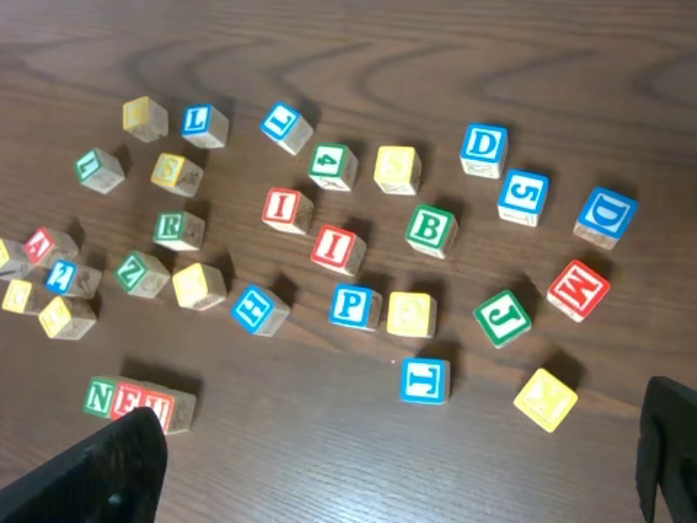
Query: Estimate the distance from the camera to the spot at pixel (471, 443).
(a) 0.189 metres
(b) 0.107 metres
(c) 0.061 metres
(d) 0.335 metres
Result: (d)
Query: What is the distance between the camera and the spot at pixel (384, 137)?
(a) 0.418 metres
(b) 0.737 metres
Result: (a)
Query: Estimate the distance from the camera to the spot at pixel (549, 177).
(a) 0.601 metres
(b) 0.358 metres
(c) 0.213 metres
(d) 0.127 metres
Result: (b)
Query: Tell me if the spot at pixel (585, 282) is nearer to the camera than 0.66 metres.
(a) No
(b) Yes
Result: (b)
